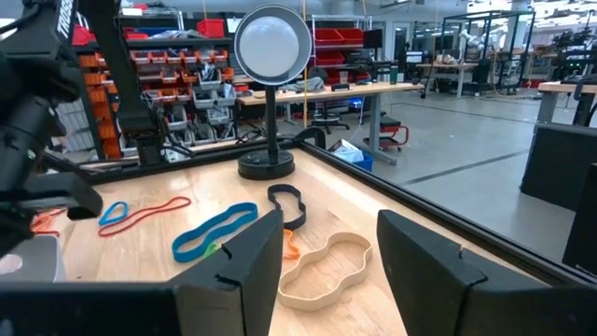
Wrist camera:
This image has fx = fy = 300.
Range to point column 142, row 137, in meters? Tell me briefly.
0.67 metres, roughly.
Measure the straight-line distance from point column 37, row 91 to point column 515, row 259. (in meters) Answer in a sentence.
It's about 0.56 metres.
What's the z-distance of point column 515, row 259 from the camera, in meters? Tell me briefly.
0.35 metres, roughly.
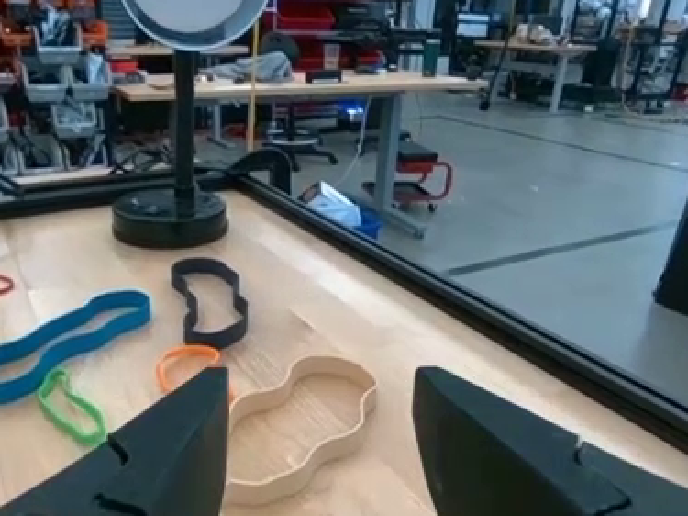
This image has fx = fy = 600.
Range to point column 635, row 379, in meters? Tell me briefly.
0.40 metres, roughly.
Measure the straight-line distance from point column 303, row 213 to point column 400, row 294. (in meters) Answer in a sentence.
It's about 0.20 metres.
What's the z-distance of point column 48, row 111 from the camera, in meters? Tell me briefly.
2.06 metres, roughly.
